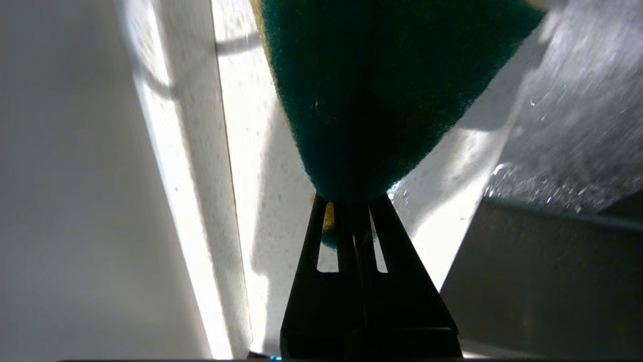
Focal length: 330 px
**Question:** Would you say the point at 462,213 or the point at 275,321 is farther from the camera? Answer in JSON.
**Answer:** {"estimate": "point at 275,321"}

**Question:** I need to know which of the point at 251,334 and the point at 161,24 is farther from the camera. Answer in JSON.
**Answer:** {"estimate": "point at 251,334"}

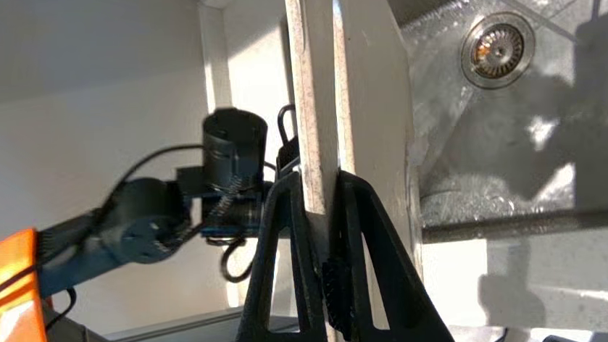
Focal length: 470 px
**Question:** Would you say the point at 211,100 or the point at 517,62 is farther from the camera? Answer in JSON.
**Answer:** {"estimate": "point at 211,100"}

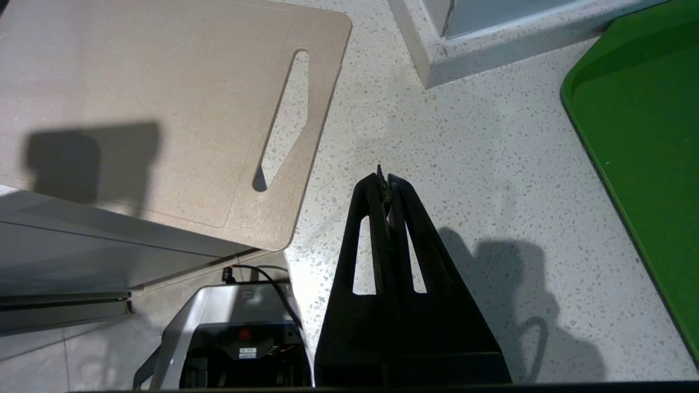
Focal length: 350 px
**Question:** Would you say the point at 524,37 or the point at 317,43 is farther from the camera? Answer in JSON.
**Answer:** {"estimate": "point at 317,43"}

